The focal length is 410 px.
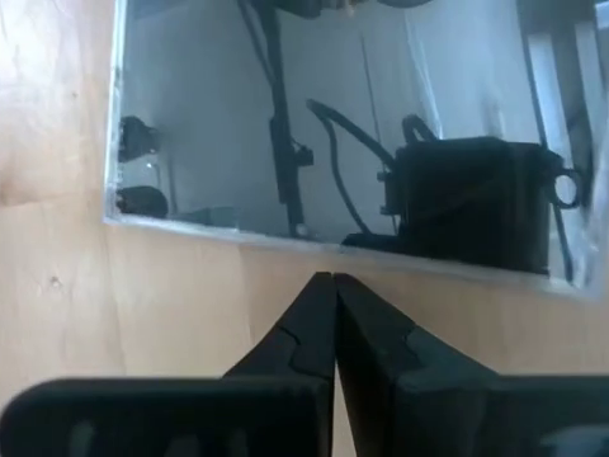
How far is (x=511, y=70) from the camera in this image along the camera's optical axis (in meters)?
0.096

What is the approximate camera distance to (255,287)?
0.114 m

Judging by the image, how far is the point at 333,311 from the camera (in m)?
0.081

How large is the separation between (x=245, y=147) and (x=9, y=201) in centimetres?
8.6

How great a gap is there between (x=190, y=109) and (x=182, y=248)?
40mm

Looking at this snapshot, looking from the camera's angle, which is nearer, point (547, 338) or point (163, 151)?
point (547, 338)

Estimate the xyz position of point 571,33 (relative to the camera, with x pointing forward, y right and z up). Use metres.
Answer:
(0.091, 0.059, 0.043)

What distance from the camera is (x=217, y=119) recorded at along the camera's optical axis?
0.378 feet

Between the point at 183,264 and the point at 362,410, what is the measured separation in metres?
0.066

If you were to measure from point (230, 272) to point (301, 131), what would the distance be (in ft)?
0.143

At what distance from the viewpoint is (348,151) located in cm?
10.8

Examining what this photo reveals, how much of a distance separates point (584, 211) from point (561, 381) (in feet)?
0.238

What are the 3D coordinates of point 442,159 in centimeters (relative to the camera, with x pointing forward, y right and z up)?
(10.2, 3.4, 1.7)

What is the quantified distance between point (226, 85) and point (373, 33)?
42 millimetres

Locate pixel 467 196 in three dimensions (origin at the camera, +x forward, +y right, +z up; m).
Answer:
(0.101, 0.040, 0.008)

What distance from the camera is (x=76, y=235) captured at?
128mm

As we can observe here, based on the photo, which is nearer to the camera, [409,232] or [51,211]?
[409,232]

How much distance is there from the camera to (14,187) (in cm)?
13.3

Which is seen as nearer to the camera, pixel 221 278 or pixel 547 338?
pixel 547 338

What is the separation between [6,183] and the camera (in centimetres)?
13.4

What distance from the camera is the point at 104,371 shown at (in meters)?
0.126
